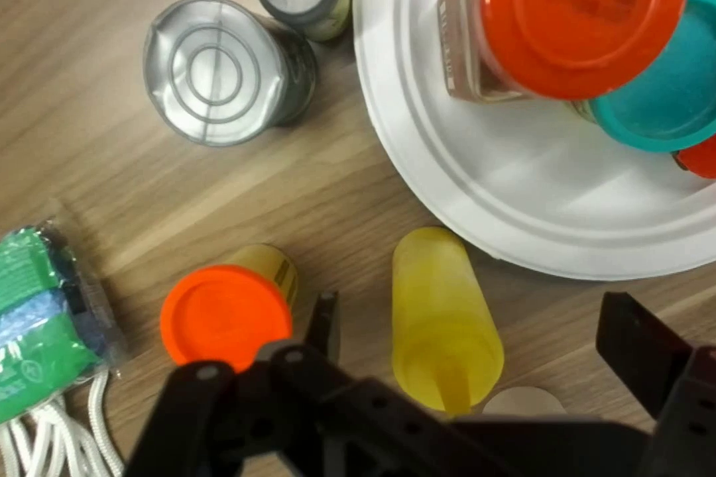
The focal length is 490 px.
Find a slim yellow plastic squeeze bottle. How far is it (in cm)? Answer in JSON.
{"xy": [446, 342], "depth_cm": 14.6}
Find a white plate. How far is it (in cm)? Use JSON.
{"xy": [581, 207], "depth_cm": 21.9}
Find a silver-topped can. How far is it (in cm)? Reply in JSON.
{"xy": [231, 68], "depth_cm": 15.1}
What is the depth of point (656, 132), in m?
0.163
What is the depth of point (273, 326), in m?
0.190
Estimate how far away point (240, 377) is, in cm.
11.4
